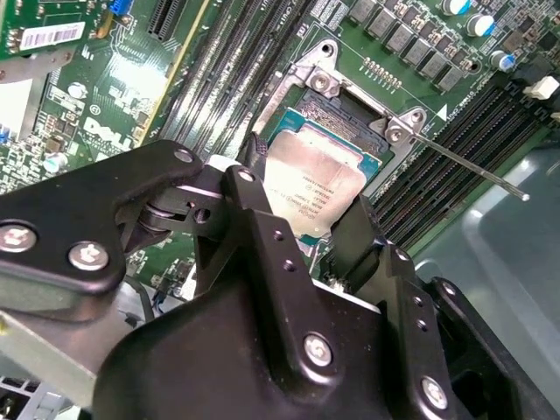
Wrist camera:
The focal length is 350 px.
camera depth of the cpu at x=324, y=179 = 14.9 centimetres
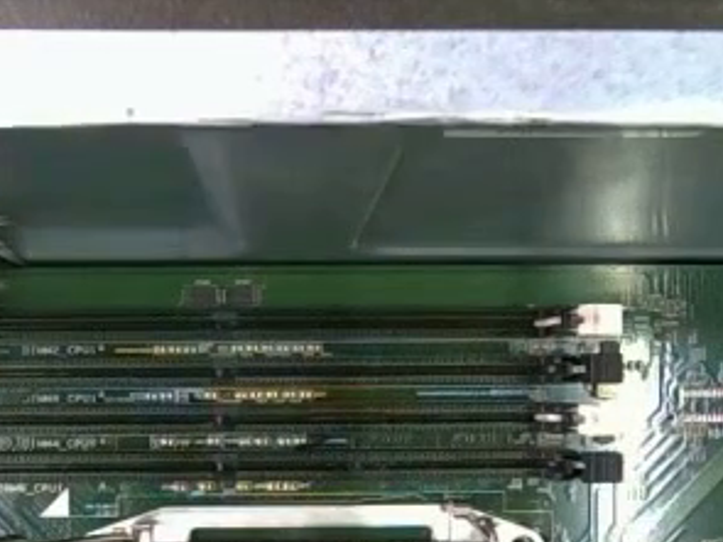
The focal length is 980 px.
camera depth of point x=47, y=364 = 21.0 centimetres
